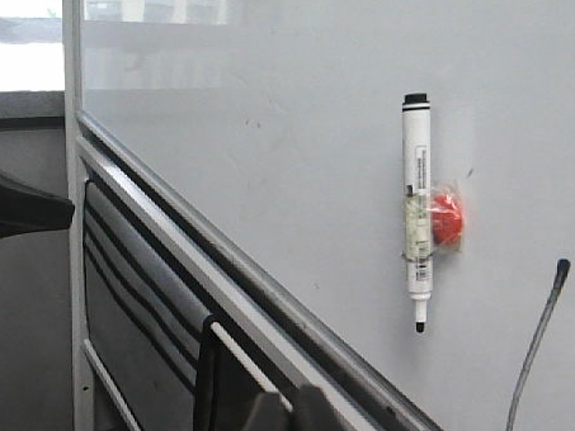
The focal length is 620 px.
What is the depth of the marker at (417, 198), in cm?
35.9
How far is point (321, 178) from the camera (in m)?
0.448
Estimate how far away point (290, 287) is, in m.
0.513
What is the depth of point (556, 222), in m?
0.301
